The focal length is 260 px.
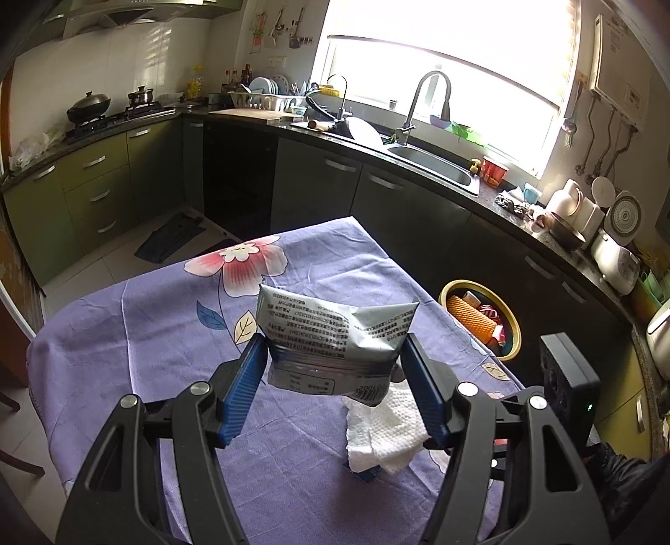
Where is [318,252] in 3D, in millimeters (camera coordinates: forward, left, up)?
(451, 25, 39)

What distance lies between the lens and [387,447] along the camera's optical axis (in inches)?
7.10

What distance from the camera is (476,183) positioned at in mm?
888

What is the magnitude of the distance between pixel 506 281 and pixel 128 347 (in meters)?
1.00

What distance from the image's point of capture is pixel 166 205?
1.47 m

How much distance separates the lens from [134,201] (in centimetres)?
122.7

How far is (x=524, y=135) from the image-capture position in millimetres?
889

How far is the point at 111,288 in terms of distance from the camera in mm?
278

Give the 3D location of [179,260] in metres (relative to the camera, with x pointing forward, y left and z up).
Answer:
(1.339, 0.909, 0.087)

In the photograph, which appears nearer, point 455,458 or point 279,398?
point 455,458

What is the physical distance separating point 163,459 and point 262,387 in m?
0.15

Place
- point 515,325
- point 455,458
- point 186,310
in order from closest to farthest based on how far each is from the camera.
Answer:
point 455,458 → point 186,310 → point 515,325

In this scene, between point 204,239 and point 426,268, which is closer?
point 426,268

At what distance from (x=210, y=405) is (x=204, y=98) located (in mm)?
2201

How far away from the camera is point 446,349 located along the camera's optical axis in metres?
0.35

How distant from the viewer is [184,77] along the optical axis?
1.32 metres

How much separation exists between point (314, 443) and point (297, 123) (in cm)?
115.8

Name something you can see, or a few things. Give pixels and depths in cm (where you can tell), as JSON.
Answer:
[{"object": "bright window", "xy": [444, 55]}, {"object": "grey snack packet", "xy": [335, 336], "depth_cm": 10.8}, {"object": "wok", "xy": [89, 105]}, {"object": "floor", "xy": [122, 260], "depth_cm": 120.9}, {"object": "purple flowered tablecloth", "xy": [168, 336], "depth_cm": 27.5}, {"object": "yellow-rimmed bin", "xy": [515, 331], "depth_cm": 48.7}]
